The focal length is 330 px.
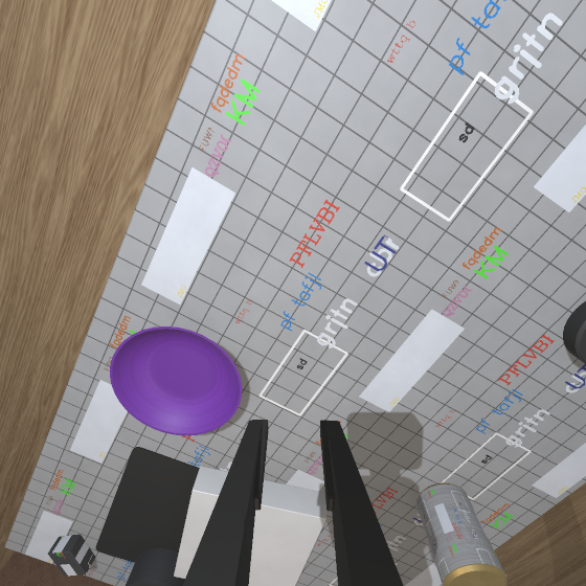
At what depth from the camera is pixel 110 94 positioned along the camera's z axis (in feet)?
3.35

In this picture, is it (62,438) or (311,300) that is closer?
(311,300)

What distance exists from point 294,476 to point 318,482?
0.123 feet

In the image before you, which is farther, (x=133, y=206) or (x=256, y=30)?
(x=133, y=206)

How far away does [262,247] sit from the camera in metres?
0.35

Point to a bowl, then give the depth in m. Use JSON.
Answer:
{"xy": [176, 381], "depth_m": 0.421}

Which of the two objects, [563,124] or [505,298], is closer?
[563,124]

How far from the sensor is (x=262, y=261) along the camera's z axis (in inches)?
14.20

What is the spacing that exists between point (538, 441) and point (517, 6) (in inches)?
19.34

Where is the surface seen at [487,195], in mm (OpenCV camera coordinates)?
(194, -98, 327)

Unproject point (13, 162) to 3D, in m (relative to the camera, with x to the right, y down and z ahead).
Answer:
(-0.944, -0.439, 1.106)

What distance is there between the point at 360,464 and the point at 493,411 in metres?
0.19

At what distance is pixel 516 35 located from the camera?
0.28 metres

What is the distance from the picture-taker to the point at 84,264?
123.4 cm

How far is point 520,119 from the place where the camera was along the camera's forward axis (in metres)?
0.30

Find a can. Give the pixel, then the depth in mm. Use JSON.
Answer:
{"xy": [457, 538], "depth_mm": 407}

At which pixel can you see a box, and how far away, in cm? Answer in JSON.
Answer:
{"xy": [274, 532], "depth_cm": 46.9}

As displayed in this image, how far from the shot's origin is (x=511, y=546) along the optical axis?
175.8 cm

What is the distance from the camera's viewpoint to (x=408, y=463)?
0.47 meters

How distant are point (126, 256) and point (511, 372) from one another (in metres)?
0.48
